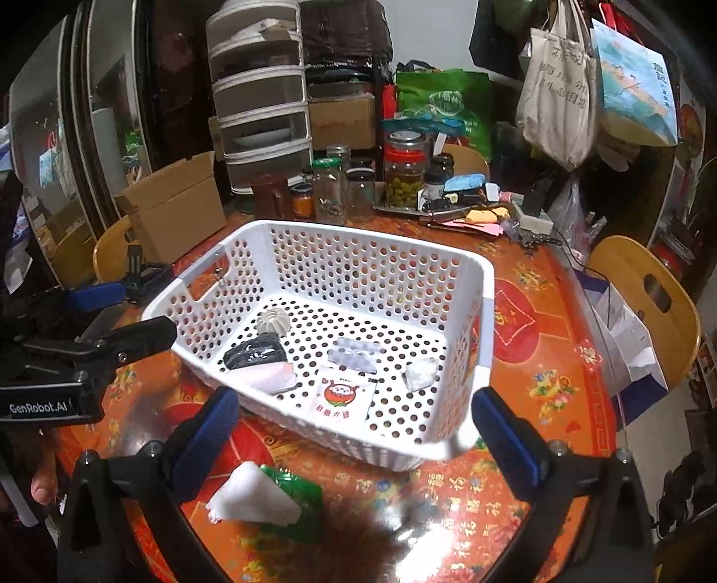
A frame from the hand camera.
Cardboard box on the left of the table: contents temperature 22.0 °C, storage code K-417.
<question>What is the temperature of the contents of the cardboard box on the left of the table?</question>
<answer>22.0 °C</answer>
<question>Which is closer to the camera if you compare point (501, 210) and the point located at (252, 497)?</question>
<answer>the point located at (252, 497)</answer>
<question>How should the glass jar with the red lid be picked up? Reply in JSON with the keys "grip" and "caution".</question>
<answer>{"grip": "hold firmly around the body, not by the lid", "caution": "keep it upright and avoid knocking the glass"}</answer>
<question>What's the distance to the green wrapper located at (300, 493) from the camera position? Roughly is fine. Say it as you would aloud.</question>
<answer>eight inches</answer>
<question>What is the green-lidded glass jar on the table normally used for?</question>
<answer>Storing food or other small items</answer>
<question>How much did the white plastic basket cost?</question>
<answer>I can't tell the basket's price from the photo.</answer>
